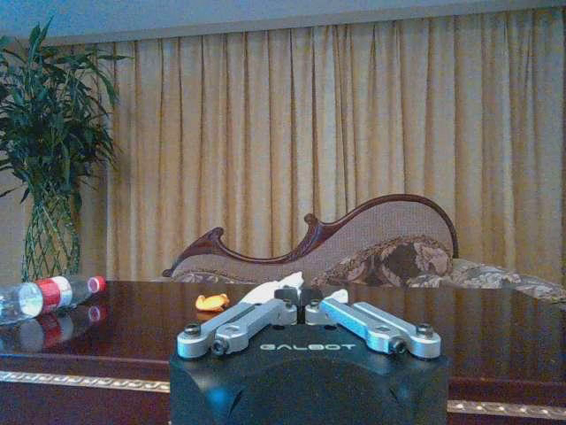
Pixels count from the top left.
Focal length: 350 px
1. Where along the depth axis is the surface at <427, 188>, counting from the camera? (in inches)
approx. 98.0 inches
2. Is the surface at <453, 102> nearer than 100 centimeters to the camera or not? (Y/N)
N
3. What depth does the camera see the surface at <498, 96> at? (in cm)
approx. 241.2 centimeters
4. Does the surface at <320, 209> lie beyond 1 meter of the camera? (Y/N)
Y
